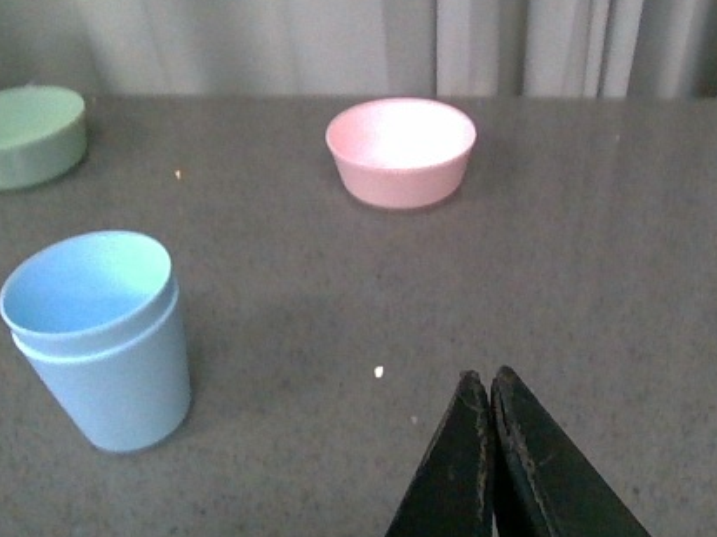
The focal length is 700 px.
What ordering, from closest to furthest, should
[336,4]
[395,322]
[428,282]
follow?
[395,322], [428,282], [336,4]

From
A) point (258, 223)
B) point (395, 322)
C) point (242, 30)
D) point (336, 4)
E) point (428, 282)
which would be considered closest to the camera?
point (395, 322)

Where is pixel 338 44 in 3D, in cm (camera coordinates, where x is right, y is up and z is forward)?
(-2.0, 23.0, 70.4)

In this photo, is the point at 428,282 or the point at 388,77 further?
the point at 388,77

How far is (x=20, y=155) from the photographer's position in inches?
23.42

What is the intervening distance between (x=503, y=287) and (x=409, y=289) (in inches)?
2.52

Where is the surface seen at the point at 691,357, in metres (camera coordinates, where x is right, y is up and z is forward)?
(0.202, -0.054, 0.405)

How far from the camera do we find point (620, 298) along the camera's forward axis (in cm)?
45.2

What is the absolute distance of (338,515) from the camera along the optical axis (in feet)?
1.123

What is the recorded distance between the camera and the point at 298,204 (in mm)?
569

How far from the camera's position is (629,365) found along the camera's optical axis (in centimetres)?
40.4

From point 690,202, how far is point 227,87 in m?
0.490

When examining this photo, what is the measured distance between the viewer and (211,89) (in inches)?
29.95

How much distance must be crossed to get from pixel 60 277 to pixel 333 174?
0.915ft

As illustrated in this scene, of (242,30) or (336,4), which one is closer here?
(336,4)

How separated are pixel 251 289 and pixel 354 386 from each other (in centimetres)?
11.7

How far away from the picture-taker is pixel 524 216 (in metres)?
0.537

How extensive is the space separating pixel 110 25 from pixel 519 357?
1.795 ft

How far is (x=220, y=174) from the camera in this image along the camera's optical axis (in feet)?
2.010

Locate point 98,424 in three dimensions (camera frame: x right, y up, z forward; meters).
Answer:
(-0.129, -0.078, 0.365)

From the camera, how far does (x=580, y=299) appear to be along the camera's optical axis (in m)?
0.453

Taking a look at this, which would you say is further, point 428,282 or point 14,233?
point 14,233

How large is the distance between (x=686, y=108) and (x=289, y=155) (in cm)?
40.8
